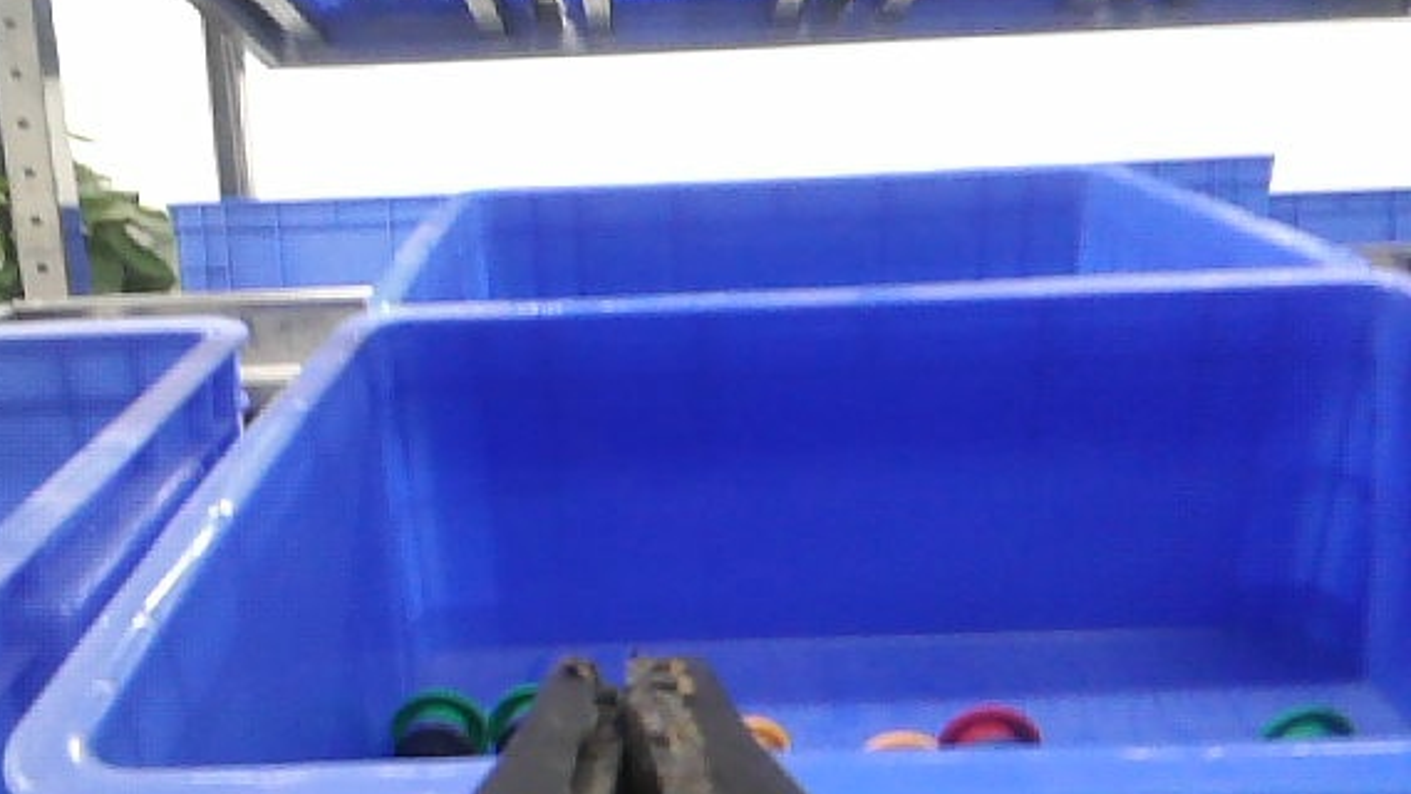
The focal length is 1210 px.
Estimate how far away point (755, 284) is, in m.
0.821
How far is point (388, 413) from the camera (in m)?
0.497
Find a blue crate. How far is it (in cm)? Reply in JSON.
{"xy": [968, 227], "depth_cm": 80.6}
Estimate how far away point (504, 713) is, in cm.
46.3
